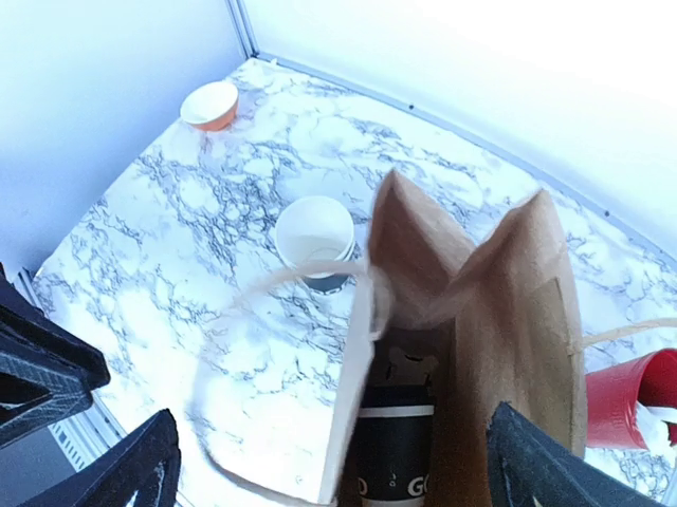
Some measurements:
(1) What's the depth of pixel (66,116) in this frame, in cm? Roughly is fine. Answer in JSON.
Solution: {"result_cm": 53}
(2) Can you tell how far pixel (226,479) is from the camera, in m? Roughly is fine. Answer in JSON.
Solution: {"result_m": 0.39}
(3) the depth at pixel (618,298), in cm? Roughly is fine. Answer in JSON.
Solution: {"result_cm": 43}
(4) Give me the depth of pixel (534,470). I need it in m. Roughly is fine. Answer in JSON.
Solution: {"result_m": 0.07}
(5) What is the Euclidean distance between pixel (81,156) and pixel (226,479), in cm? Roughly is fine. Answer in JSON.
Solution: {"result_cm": 64}
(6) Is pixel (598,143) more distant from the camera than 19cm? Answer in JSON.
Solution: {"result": true}
